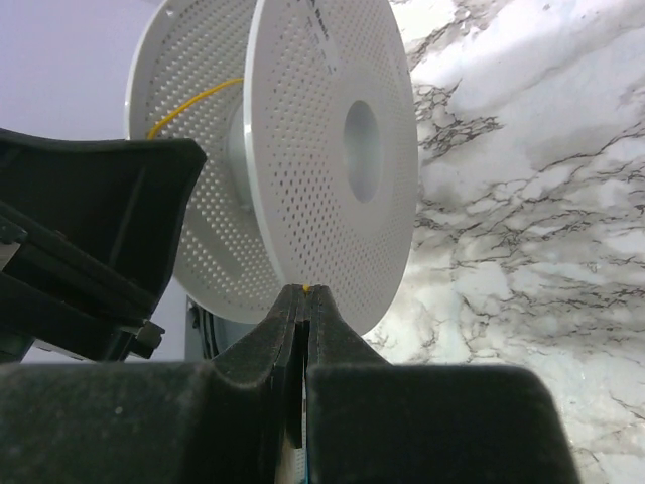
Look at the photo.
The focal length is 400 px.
farther from viewpoint the surface at <583, 353> vs the spool located at <333, 151> = The surface at <583, 353>
range to the surface at <366, 246> = 20.4 cm
the surface at <199, 80> distance from lens = 19.4 cm
farther from viewpoint the surface at <165, 147> vs the surface at <21, 55> = The surface at <21, 55>
which nearer the surface at <104, 444> vs the surface at <493, 93> = The surface at <104, 444>
